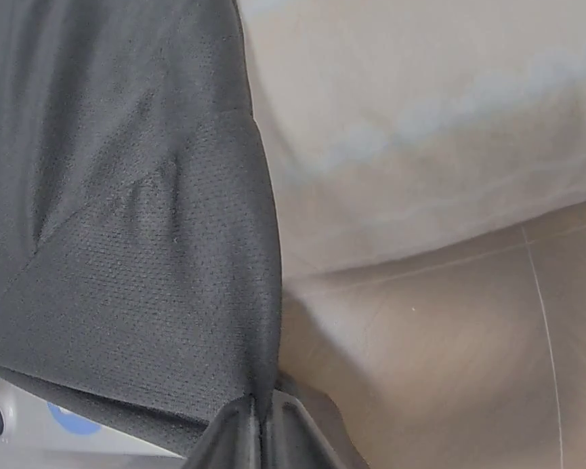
Question: Is the spot at pixel x=219, y=54 more than 0.2 meters from where the picture was taken? Reply YES or NO.
Answer: NO.

Question: does the spot at pixel x=565, y=110 sit further than 0.2 meters away from the lens
Reply YES or NO.
Answer: NO.

Question: What's the z-distance of the spot at pixel x=49, y=221 from the camera?
Answer: Approximately 0.14 meters.

Question: Of the spot at pixel x=228, y=89 and the spot at pixel x=391, y=191, which has the smaller depth?
Answer: The spot at pixel x=228, y=89.

